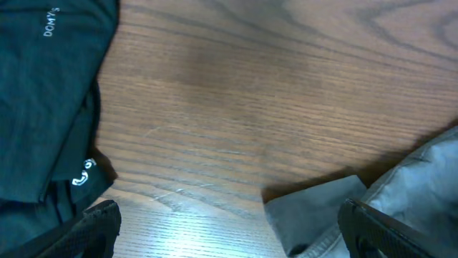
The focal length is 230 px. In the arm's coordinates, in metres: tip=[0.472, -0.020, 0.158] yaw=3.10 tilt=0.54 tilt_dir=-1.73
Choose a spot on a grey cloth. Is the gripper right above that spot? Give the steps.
Grey cloth: pixel (412, 193)
Where the gripper would land: (218, 171)
Error right in the image ≈ 0.212 m
Error up in the image ≈ -0.022 m
Image right, in the arm's axes = (cos(yaw), sin(yaw)) = (cos(3.10), sin(3.10)) = (-0.999, 0.042)
Image up, in the arm's axes = (-sin(yaw), cos(yaw)) = (-0.042, -0.999)
Move = error right · image right + error up · image up = 0.212 · (-0.999, 0.042) + (-0.022) · (-0.042, -0.999) = (-0.211, 0.031) m
Goal = tip + move = (0.472, -0.020) + (-0.211, 0.031) = (0.261, 0.011) m
Length of the move = √((-0.211)² + 0.031²) = 0.213 m
Lined up (within 0.02 m)? 0.213 ≥ 0.02, so no
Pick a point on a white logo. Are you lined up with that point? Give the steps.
White logo: pixel (51, 13)
Where the gripper would land: (218, 171)
Error right in the image ≈ -0.176 m
Error up in the image ≈ 0.162 m
Image right, in the arm's axes = (cos(yaw), sin(yaw)) = (cos(3.10), sin(3.10)) = (-0.999, 0.042)
Image up, in the arm's axes = (-sin(yaw), cos(yaw)) = (-0.042, -0.999)
Move = error right · image right + error up · image up = -0.176 · (-0.999, 0.042) + 0.162 · (-0.042, -0.999) = (0.169, -0.169) m
Goal = tip + move = (0.472, -0.020) + (0.169, -0.169) = (0.641, -0.189) m
Length of the move = √(0.169² + (-0.169)²) = 0.239 m
Lined up (within 0.02 m)? 0.239 ≥ 0.02, so no
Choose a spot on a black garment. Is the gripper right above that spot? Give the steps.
Black garment: pixel (58, 31)
Where the gripper would land: (218, 171)
Error right in the image ≈ -0.168 m
Error up in the image ≈ 0.143 m
Image right, in the arm's axes = (cos(yaw), sin(yaw)) = (cos(3.10), sin(3.10)) = (-0.999, 0.042)
Image up, in the arm's axes = (-sin(yaw), cos(yaw)) = (-0.042, -0.999)
Move = error right · image right + error up · image up = -0.168 · (-0.999, 0.042) + 0.143 · (-0.042, -0.999) = (0.162, -0.150) m
Goal = tip + move = (0.472, -0.020) + (0.162, -0.150) = (0.634, -0.170) m
Length of the move = √(0.162² + (-0.150)²) = 0.221 m
Lined up (within 0.02 m)? 0.221 ≥ 0.02, so no
